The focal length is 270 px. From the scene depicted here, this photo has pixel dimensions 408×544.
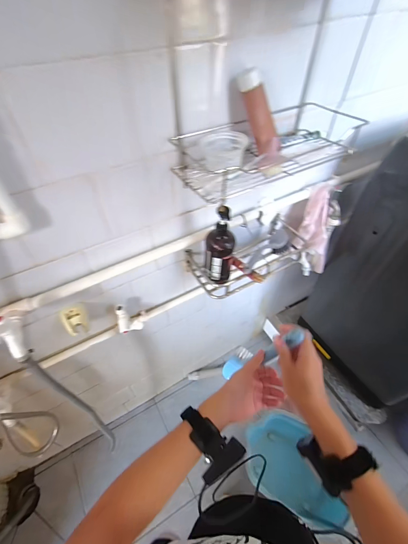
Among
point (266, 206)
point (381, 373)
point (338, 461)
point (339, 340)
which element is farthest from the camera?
point (339, 340)

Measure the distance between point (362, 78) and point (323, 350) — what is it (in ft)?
3.943

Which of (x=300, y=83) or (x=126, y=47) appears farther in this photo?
(x=300, y=83)

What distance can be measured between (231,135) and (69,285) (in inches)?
17.78

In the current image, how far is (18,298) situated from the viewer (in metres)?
0.544

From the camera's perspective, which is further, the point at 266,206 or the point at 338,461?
the point at 266,206

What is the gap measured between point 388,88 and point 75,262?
1.389 metres

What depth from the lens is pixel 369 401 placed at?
3.560 feet

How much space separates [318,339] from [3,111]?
1306mm

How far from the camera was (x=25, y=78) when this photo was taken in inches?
13.51

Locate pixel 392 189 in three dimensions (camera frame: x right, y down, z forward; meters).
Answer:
(0.503, -0.219, 0.710)

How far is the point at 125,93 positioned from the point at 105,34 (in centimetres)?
6.9

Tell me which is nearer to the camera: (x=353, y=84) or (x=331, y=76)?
(x=331, y=76)

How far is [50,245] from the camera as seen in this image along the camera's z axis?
1.655ft

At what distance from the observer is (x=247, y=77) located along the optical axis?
0.455 meters

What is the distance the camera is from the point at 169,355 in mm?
1140

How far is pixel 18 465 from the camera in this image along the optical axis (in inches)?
44.57

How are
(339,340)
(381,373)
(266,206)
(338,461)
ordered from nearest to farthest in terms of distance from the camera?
(338,461), (266,206), (381,373), (339,340)

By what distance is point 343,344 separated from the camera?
1110 millimetres

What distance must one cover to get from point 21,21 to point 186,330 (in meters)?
0.926

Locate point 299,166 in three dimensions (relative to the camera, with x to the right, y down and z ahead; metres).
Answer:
(0.183, -0.202, 0.510)

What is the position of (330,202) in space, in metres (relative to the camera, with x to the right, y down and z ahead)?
(0.361, -0.197, 0.759)

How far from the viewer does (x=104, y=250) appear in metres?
0.582
